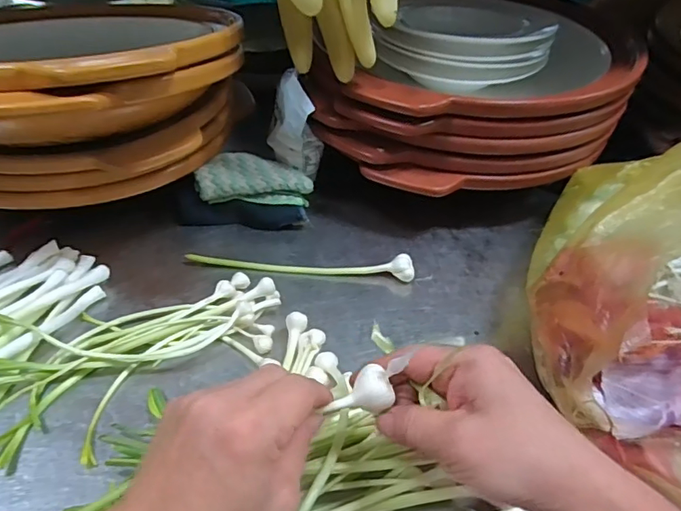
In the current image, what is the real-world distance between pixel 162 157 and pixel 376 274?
0.236m

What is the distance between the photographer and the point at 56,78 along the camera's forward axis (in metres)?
0.333

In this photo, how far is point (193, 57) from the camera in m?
0.395

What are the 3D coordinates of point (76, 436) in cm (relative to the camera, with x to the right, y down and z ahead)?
(-18.8, 12.8, 34.4)

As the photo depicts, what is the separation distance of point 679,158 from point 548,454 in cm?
35.6

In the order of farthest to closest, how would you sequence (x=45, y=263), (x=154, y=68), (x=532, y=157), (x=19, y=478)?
(x=532, y=157) > (x=45, y=263) > (x=154, y=68) > (x=19, y=478)

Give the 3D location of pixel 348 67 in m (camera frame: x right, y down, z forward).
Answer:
(0.007, -0.179, 0.488)

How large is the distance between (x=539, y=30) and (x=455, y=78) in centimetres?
10.1

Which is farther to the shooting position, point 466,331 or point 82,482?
point 466,331

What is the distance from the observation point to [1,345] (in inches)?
14.72

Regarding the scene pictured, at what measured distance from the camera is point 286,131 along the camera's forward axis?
546 millimetres

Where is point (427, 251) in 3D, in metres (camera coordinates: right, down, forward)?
(0.093, -0.004, 0.554)

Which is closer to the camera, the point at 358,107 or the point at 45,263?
the point at 45,263

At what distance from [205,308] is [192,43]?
216 mm

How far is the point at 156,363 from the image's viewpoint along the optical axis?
397 mm

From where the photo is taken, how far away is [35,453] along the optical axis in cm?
33.1

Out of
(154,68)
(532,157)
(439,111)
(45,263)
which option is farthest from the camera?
(532,157)

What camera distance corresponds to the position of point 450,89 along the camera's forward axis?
2.053 feet

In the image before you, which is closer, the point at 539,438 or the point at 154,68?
the point at 539,438

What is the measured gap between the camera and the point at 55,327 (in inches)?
15.96

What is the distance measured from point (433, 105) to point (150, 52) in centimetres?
26.2

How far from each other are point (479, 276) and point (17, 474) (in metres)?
0.429

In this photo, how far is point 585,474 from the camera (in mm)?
234
